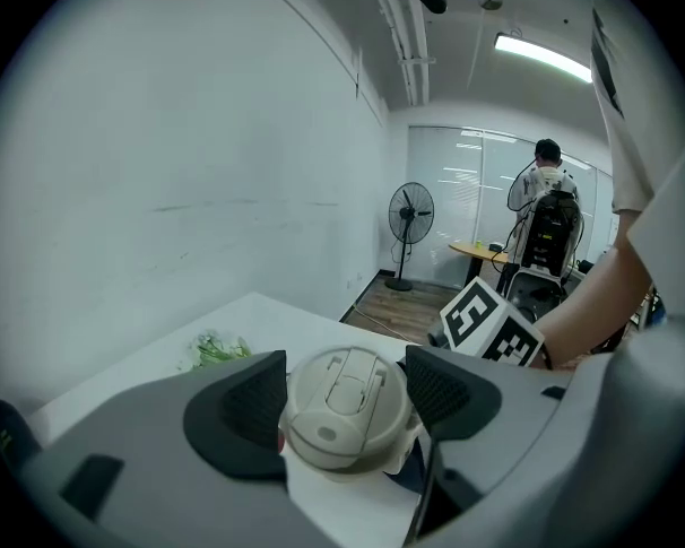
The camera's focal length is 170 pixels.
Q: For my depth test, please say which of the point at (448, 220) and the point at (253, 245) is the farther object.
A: the point at (448, 220)
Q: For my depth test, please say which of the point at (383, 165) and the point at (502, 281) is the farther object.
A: the point at (383, 165)
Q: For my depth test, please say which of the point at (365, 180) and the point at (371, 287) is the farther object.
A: the point at (371, 287)
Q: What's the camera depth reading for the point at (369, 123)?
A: 1.32 m
